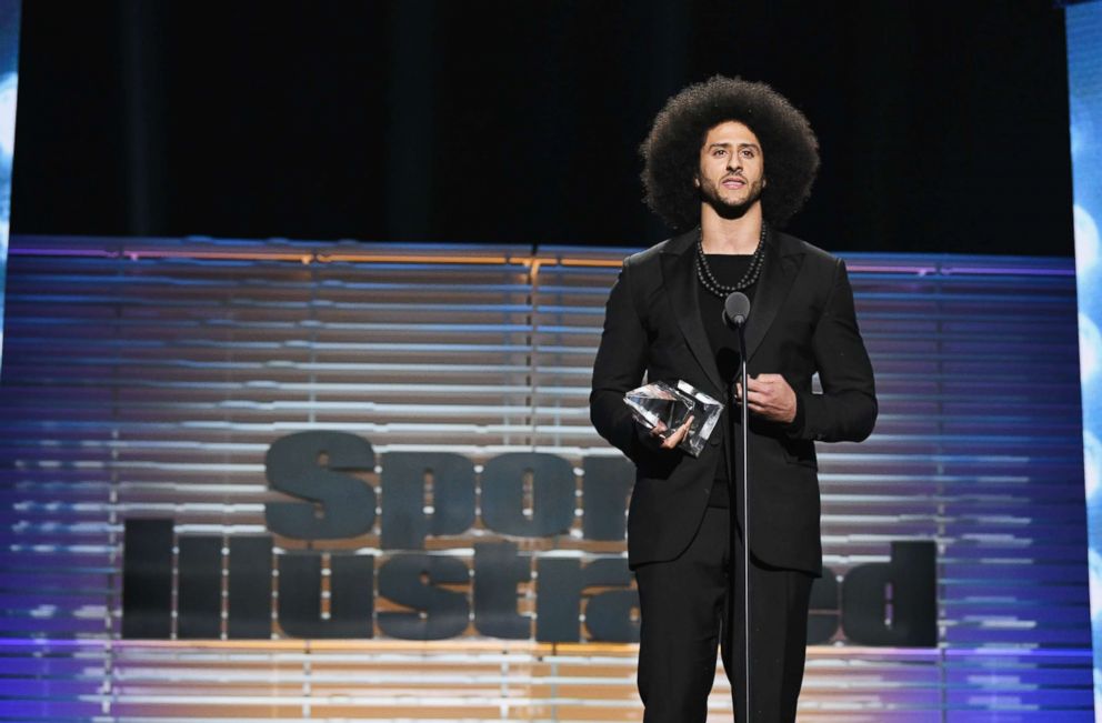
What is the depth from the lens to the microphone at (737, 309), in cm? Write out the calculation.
Edges: (737, 291), (737, 327)
True span across the view ~ 6.2 cm
Span in the image = 327 - 291 = 36 px
Focal length ~ 2960 px
Distance from the camera = focal length * true span / span in the image = 2960 * 6.2 / 36 = 509.8 cm
